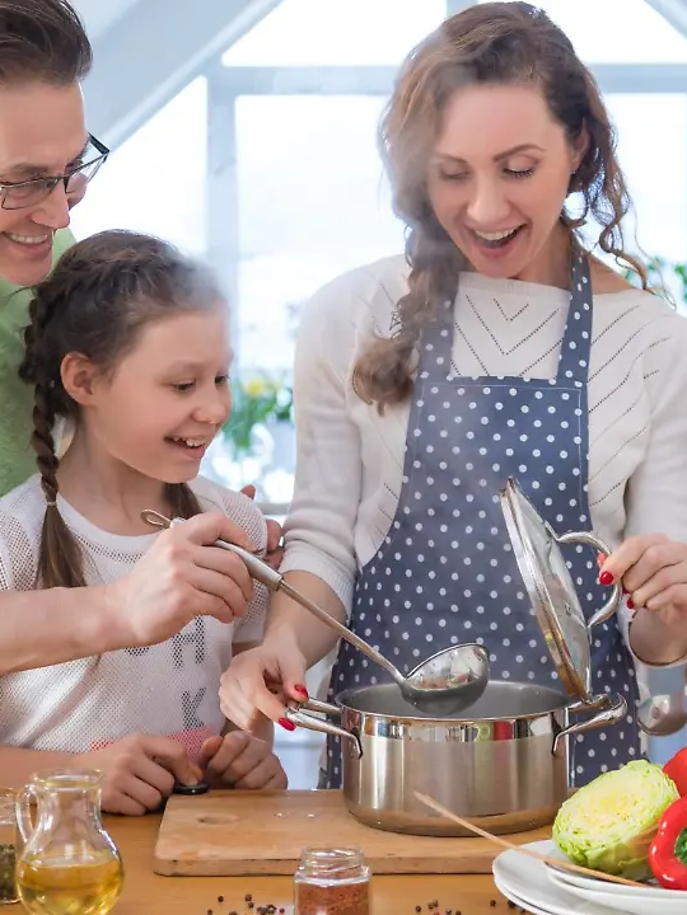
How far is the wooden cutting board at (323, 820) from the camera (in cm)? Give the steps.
Edge pixels: (152, 850), (501, 850)
Physical span ~ 27.1 cm
Apparent span = 501 - 152 = 349 px
Focal length ~ 1740 px
Distance = focal length * physical span / apparent span = 1740 * 27.1 / 349 = 135.1 cm
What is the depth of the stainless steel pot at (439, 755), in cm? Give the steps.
Edge pixels: (292, 717), (627, 711)
Physical span ~ 25.8 cm
Apparent span = sqrt((627 - 292)**2 + (717 - 711)**2) = 335 px
Distance = focal length * physical span / apparent span = 1740 * 25.8 / 335 = 134.0 cm
